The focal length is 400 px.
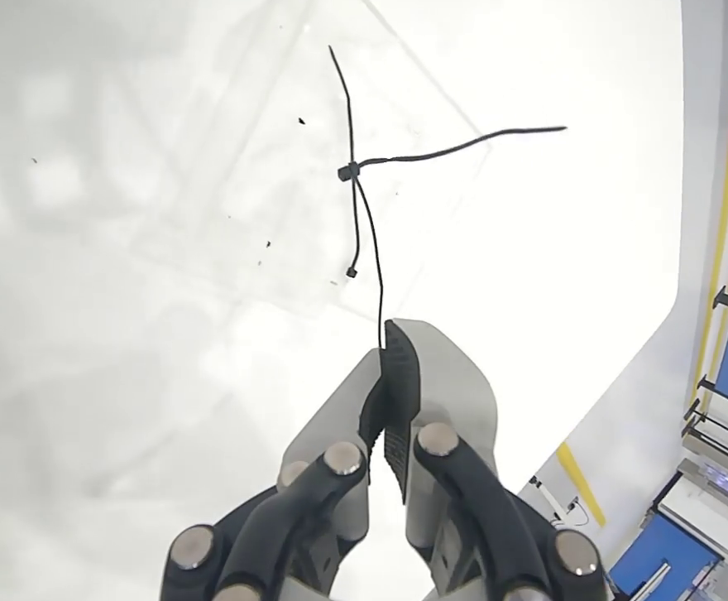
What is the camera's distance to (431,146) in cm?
22.0

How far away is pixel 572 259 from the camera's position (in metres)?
0.341

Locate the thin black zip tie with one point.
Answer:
(348,172)

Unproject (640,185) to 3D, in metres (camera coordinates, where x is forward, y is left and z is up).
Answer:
(0.353, -0.251, 0.103)

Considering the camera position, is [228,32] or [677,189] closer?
[228,32]

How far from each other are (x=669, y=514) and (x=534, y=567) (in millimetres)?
5812

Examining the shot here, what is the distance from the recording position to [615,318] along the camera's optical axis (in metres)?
0.438

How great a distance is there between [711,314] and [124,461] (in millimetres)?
3876

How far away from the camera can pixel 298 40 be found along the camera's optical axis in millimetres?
168

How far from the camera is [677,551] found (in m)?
3.849

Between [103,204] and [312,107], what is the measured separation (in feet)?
0.299

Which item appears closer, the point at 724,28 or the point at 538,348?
the point at 538,348

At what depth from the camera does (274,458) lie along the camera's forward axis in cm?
24.8

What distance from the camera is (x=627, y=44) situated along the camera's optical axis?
0.886 feet

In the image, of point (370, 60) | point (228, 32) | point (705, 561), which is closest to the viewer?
point (228, 32)

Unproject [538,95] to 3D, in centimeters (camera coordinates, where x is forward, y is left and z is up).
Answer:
(24.6, -10.6, 12.5)

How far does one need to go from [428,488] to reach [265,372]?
0.516 feet

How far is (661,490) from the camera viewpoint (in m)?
4.333
